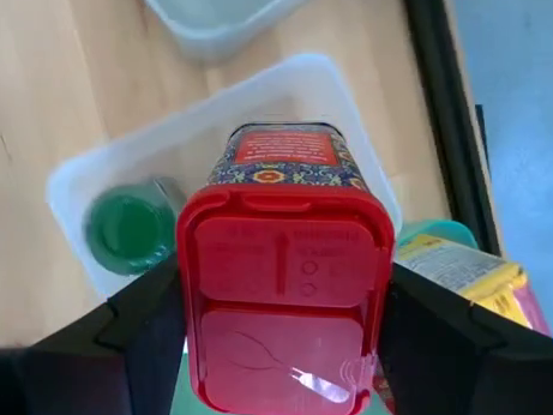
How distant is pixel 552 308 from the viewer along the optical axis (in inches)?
49.85

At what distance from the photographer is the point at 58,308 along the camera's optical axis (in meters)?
0.283

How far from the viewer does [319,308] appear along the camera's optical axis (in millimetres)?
87

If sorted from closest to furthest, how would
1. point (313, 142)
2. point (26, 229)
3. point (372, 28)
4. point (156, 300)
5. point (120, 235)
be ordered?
point (156, 300)
point (313, 142)
point (120, 235)
point (26, 229)
point (372, 28)

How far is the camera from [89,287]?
11.23 inches

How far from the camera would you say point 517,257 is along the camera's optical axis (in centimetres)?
123.8

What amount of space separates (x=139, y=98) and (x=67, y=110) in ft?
0.178

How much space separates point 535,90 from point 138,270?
4.524ft

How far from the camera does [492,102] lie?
1196 mm

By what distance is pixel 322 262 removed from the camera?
83mm

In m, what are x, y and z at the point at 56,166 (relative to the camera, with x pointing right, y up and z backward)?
(-0.164, 0.031, -0.277)

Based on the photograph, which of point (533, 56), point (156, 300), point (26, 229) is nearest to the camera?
point (156, 300)

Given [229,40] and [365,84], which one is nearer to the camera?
[229,40]

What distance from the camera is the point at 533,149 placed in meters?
1.224

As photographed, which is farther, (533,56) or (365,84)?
(533,56)

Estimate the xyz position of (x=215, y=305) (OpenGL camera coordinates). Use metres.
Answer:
(-0.014, -0.022, -0.089)

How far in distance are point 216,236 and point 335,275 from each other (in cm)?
2.7

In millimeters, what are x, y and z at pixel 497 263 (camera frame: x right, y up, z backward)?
(107, -27, -199)

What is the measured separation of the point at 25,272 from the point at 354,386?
27.7cm

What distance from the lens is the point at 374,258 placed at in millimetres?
83

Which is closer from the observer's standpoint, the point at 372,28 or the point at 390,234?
the point at 390,234

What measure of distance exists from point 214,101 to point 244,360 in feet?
0.757

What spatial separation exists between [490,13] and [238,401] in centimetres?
139.8
